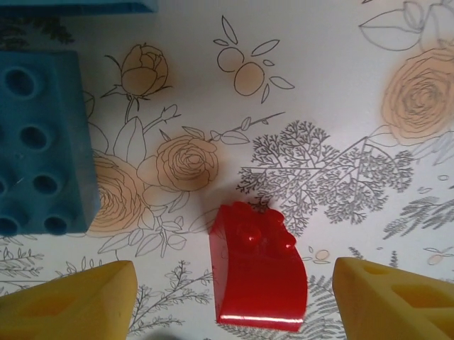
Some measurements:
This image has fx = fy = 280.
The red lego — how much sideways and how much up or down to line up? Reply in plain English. Relative to where the gripper currently aims, the red lego lies 0.9 cm right and 0.4 cm down.
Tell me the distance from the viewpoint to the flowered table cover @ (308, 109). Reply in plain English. The range from the camera to the flowered table cover is 11.4 cm.
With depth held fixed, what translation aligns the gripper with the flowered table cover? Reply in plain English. Pointing the fingers straight at the flowered table cover calls for a shift of 3.1 cm right and 4.5 cm up.
